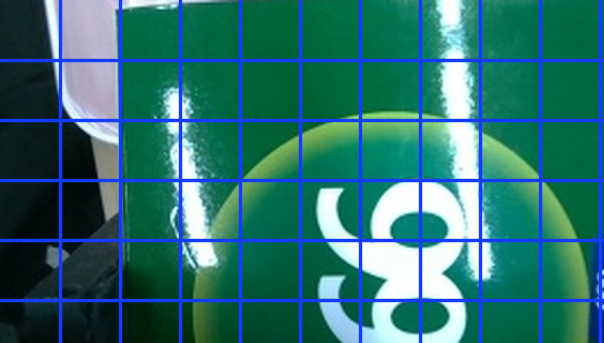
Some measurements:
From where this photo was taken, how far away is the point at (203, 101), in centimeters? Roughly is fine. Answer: 7 cm.
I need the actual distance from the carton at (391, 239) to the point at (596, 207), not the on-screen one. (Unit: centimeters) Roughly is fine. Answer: 3 cm.
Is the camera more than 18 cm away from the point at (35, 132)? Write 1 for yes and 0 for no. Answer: 1
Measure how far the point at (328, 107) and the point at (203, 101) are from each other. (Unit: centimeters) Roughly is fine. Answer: 2 cm.
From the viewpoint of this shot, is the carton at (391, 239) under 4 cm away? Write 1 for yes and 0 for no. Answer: 0
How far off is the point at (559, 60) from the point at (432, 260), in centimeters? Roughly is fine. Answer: 3 cm.
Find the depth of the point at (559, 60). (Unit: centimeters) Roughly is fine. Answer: 7 cm.
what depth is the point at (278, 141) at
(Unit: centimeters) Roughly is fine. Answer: 7 cm.
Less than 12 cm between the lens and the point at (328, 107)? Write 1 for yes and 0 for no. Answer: 1
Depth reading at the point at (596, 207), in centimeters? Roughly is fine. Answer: 7 cm.
